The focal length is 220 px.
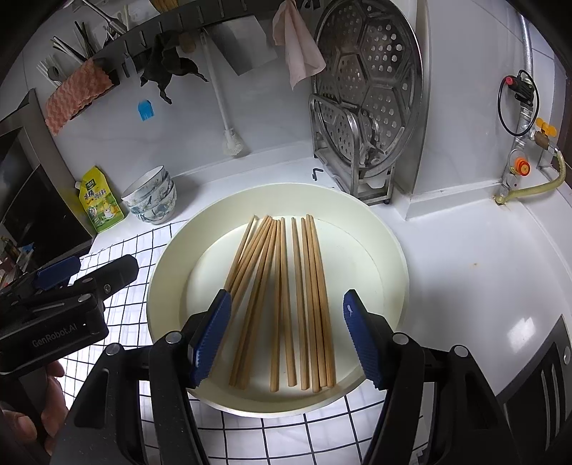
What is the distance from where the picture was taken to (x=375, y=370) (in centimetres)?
6.8

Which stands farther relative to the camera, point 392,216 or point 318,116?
point 318,116

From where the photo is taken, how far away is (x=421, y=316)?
233 millimetres

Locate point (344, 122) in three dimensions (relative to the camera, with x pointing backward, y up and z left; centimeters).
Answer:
(-31.9, 20.1, -9.5)

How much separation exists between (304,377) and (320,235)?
19.4cm

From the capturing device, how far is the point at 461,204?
34.1cm

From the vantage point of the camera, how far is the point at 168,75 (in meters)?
0.266

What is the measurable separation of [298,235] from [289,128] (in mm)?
296

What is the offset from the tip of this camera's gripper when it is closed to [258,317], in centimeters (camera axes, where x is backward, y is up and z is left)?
(-11.7, -4.9, 3.4)

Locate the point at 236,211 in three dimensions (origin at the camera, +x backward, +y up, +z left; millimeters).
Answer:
(-331, 50, 79)

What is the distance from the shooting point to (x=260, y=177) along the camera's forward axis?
1.613ft

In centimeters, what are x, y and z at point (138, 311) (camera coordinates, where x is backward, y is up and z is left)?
(-29.7, -11.4, 25.1)

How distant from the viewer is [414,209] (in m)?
0.326

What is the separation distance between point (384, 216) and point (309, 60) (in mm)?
303

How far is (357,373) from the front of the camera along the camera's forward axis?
0.165 meters

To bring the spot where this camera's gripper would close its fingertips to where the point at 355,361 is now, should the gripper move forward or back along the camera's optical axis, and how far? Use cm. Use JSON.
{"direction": "forward", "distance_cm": 6.8}

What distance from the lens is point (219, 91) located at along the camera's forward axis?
0.364 metres

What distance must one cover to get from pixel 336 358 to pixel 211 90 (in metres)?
0.512

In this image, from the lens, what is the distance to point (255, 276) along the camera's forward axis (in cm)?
28.7

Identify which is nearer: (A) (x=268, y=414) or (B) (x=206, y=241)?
(A) (x=268, y=414)

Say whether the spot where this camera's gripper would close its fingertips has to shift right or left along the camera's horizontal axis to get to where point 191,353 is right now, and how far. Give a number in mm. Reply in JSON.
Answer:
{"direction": "left", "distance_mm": 37}

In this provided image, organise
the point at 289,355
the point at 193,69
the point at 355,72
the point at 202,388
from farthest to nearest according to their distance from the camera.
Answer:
1. the point at 193,69
2. the point at 355,72
3. the point at 289,355
4. the point at 202,388

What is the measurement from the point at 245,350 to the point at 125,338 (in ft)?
0.744

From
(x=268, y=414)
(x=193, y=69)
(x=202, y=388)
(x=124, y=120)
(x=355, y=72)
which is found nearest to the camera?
(x=268, y=414)

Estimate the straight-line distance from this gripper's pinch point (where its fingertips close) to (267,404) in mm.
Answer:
125

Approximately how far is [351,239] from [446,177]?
22.2 cm

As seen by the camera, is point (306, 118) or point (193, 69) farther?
point (306, 118)
